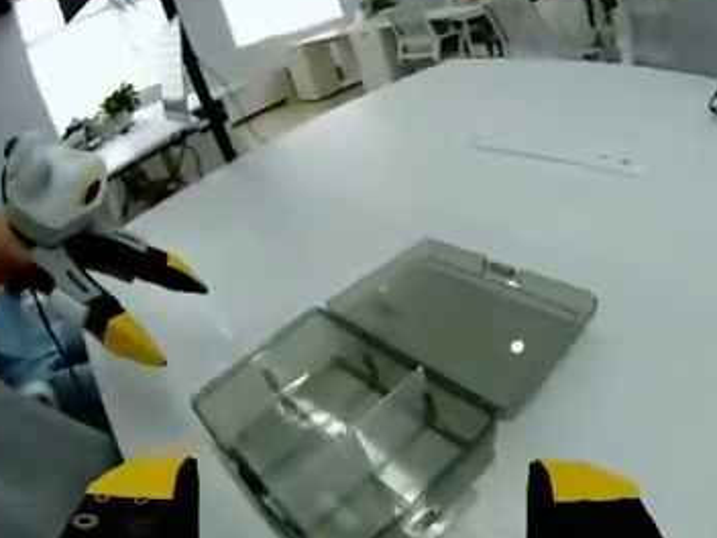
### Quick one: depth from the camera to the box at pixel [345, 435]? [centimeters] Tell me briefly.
That's 20.7 cm.

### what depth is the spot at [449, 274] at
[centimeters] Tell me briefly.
Roughly 33.0 cm from the viewpoint.

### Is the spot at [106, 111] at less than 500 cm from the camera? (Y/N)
Y

